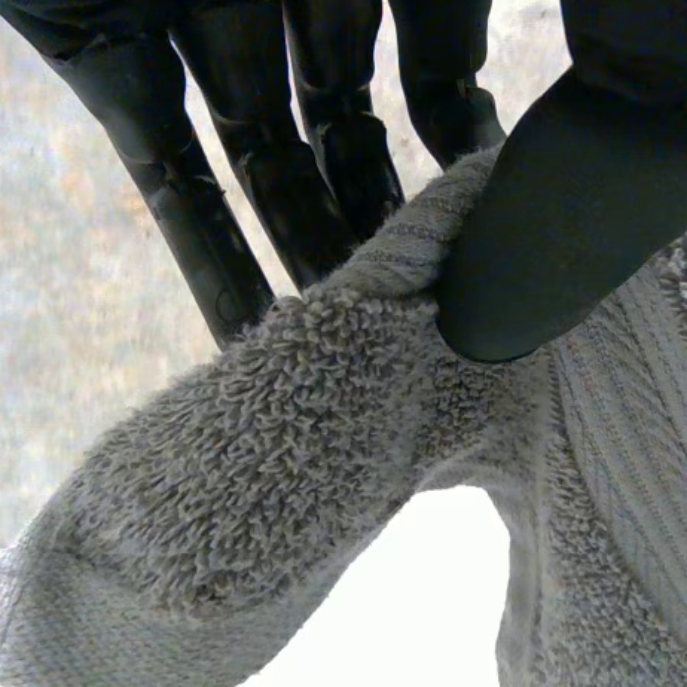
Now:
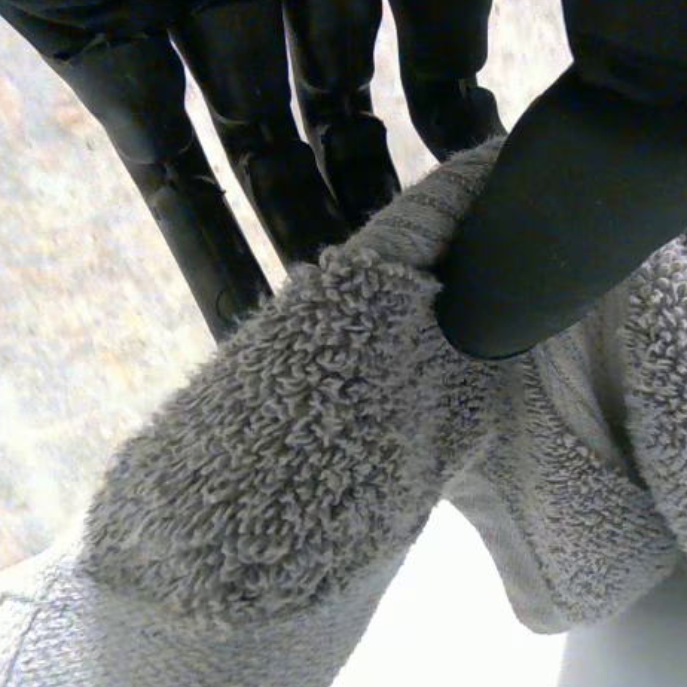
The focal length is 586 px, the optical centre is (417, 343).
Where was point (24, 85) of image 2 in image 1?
[100, 178]
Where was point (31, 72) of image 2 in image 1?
[109, 167]
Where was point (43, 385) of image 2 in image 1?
[73, 446]
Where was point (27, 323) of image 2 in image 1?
[68, 387]
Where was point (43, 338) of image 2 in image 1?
[80, 402]
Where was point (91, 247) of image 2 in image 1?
[136, 323]
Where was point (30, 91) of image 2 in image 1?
[104, 183]
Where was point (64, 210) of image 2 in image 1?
[117, 288]
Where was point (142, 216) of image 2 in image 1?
[185, 299]
